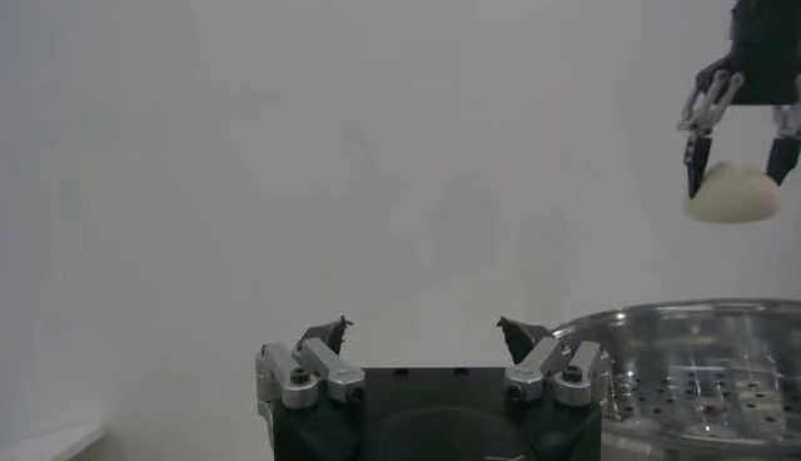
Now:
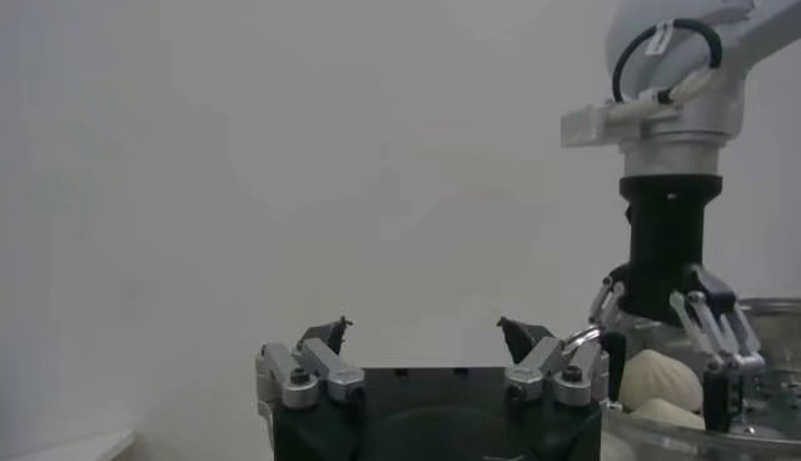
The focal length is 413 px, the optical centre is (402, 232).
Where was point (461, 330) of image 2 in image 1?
[436, 326]
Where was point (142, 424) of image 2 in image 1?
[111, 417]
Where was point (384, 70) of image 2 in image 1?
[363, 64]
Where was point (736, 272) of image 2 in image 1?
[708, 273]
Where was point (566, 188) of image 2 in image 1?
[543, 186]
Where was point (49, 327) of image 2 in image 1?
[14, 319]
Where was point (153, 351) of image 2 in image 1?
[123, 344]
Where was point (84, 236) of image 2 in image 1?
[52, 226]
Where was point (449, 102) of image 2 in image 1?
[428, 97]
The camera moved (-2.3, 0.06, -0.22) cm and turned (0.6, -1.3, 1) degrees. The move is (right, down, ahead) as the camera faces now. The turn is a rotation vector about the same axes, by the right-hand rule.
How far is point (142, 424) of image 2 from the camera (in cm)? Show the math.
In image 1: (111, 417)
Lens distortion: small
Corrected for the turn = (111, 417) rotated by (-0.6, 1.3, -1) degrees = (127, 424)
Shift in x = 127 - 142 = -15 px
Pixels from centre = 127 - 402 = -275 px
Depth = (focal length * move right - pixels from centre * move ahead) / shift = (413 * (-2.3) - (-275) * (-0.22)) / (-15) = (-949.9 - 60.5) / (-15) = -1010.4 / (-15) = 67.4 cm
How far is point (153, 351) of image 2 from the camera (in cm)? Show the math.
In image 1: (123, 344)
Lens distortion: small
Corrected for the turn = (123, 344) rotated by (-0.6, 1.3, -1) degrees = (138, 352)
Shift in x = 138 - 153 = -15 px
Pixels from centre = 138 - 402 = -264 px
Depth = (focal length * move right - pixels from centre * move ahead) / shift = (413 * (-2.3) - (-264) * (-0.22)) / (-15) = (-949.9 - 58.08) / (-15) = -1007.98 / (-15) = 67.2 cm
